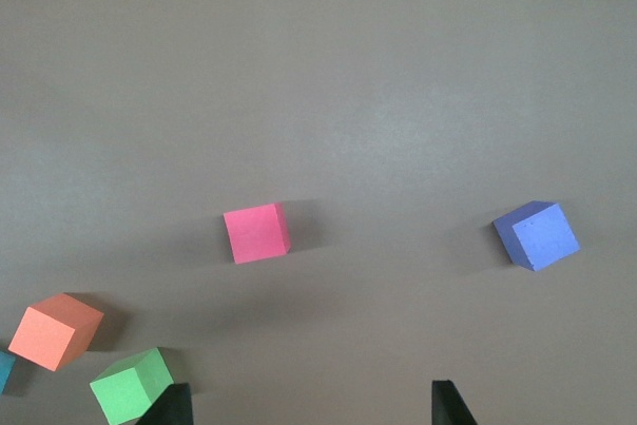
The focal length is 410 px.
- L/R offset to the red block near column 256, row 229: Left: 3.1 inches.
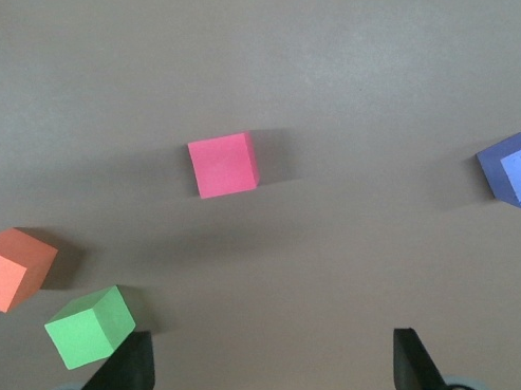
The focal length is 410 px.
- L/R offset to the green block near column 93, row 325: Left: 8.5 inches.
